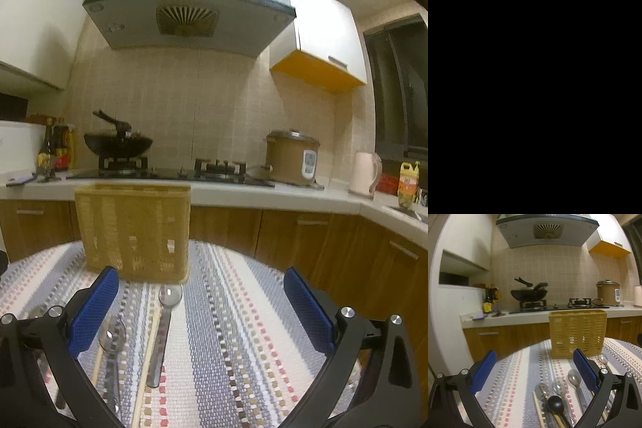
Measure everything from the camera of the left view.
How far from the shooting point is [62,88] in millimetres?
758

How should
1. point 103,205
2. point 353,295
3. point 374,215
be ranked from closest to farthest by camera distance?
point 103,205, point 374,215, point 353,295

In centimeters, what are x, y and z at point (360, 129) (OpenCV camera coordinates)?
(97.8, -54.9, 99.6)

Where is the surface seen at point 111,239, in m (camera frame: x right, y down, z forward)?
(-0.154, 0.038, 0.276)

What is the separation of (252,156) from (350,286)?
0.863m

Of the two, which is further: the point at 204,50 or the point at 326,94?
the point at 326,94

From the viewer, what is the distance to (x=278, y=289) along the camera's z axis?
30.1 cm

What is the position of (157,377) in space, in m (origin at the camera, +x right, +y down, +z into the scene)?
(-0.053, 0.162, 0.147)

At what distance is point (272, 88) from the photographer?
1031 mm

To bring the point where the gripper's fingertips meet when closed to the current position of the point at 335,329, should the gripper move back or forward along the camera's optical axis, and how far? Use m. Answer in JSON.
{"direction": "back", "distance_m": 0.070}

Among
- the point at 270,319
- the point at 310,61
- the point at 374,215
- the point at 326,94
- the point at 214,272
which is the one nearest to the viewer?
the point at 270,319

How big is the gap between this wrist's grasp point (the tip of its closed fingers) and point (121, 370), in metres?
0.152

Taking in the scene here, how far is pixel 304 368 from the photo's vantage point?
159 mm

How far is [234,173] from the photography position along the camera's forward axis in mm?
821

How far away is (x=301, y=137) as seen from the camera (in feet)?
2.573

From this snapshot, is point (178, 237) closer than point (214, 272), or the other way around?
point (178, 237)

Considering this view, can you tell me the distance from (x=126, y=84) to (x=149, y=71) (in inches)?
5.91

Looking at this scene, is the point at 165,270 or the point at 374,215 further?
the point at 374,215

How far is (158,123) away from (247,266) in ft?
3.077

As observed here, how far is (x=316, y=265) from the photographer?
724 millimetres

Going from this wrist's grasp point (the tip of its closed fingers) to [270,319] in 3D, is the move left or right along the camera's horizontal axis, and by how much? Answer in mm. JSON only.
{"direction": "right", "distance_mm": 83}

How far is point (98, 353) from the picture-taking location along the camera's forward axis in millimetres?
157

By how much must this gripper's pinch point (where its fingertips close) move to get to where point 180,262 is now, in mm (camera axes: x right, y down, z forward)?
(-44, 36, 165)

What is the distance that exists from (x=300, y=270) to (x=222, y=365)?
63.7 centimetres

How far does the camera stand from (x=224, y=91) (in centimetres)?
99.9

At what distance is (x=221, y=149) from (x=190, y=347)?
104.4 cm

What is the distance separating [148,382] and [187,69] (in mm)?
1260
